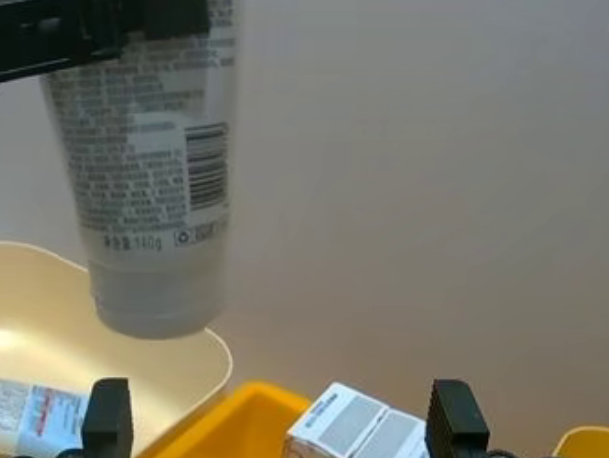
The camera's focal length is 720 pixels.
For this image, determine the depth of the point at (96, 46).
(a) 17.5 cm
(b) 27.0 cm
a
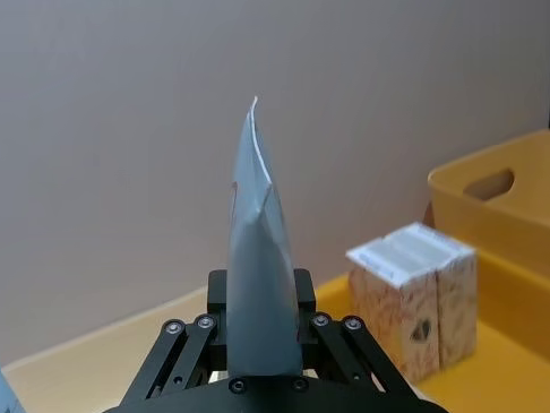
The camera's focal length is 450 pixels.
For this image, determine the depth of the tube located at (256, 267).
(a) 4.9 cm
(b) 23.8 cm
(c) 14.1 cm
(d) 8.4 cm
c
